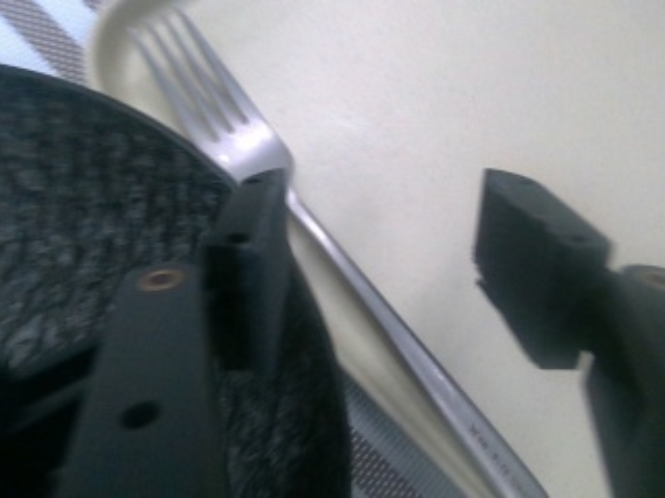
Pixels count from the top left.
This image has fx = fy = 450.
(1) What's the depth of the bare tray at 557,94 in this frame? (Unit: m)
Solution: 0.18 m
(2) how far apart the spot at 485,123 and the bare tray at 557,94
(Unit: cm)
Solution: 4 cm
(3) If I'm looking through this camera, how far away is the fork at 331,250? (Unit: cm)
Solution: 15 cm
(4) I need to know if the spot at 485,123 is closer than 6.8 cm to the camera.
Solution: nope
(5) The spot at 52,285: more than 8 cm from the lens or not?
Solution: yep
